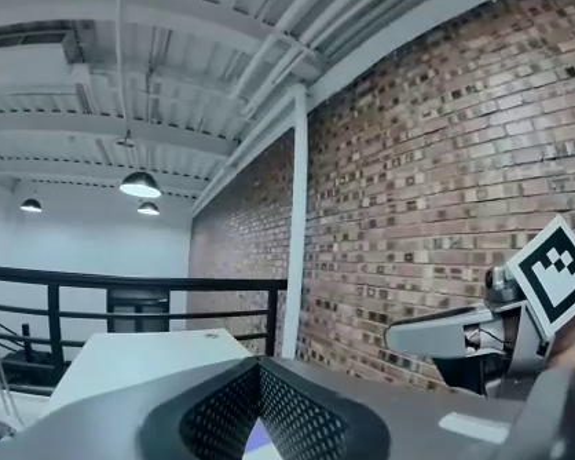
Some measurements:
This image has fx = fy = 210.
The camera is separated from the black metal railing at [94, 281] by 81 centimetres.
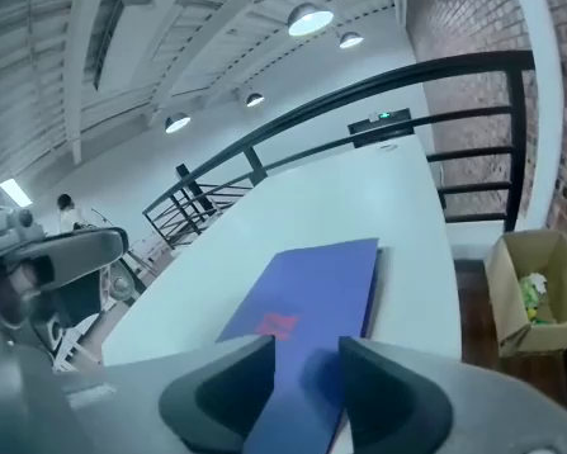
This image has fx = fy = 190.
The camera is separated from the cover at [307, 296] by 18 centimetres.
